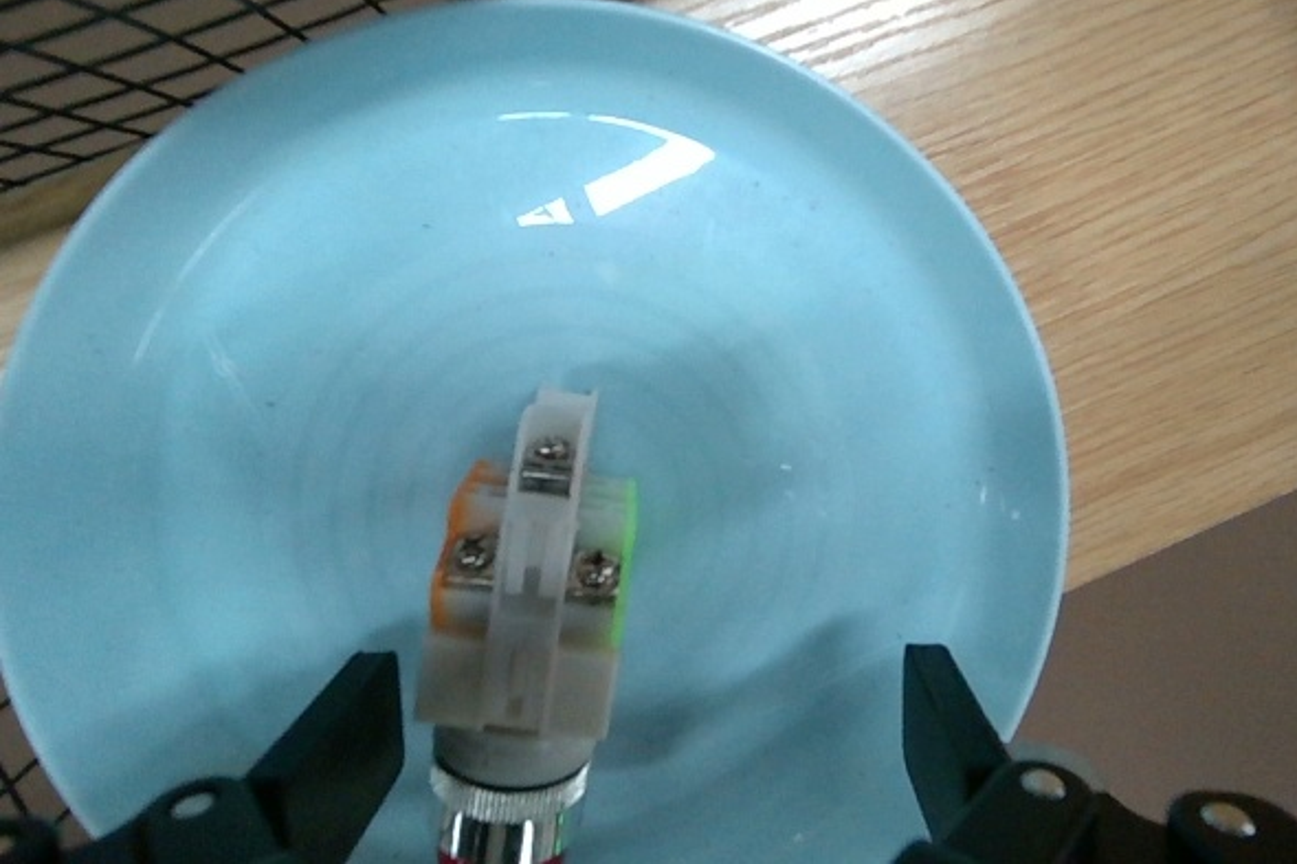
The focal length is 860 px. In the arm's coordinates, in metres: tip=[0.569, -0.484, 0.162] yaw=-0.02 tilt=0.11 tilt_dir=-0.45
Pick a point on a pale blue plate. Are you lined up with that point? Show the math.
Pale blue plate: pixel (462, 205)
Spot straight below the gripper: (655, 646)
Offset right in the picture: about -0.033 m
Offset up in the picture: about 0.089 m
Picture right, in the arm's axes = (cos(yaw), sin(yaw)) = (cos(-0.02), sin(-0.02)) = (1.000, -0.020)
Picture up, in the arm's axes = (-sin(yaw), cos(yaw)) = (0.020, 1.000)
Move = offset right * picture right + offset up * picture up = -0.033 * (1.000, -0.020) + 0.089 * (0.020, 1.000) = (-0.031, 0.090) m
Goal = tip + move = (0.569, -0.484) + (-0.031, 0.090) = (0.538, -0.394) m
Distance to move = sqrt((-0.031)^2 + 0.090^2) = 0.095 m
Lined up (within 0.02 m)? 0.095 >= 0.02, so no
